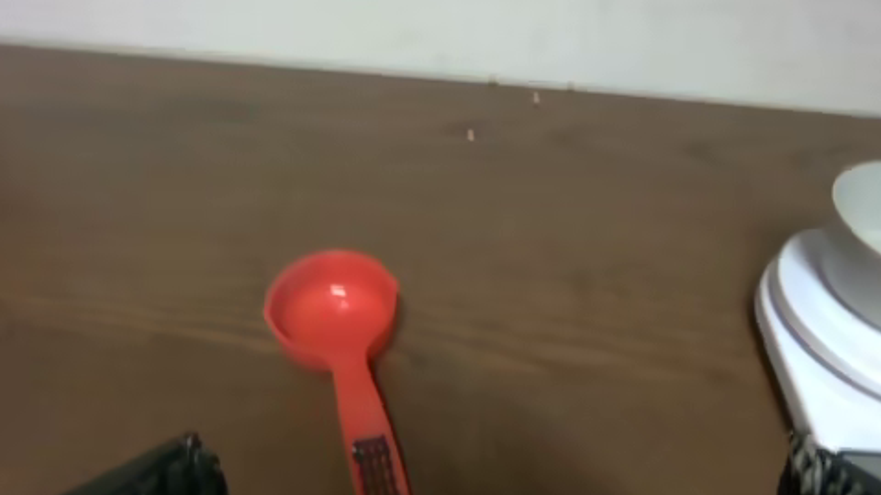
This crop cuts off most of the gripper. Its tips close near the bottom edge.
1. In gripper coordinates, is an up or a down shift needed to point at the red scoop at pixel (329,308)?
down
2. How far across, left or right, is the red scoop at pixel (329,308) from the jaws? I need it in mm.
left 96 mm
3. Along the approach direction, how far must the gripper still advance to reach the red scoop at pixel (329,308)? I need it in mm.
213 mm
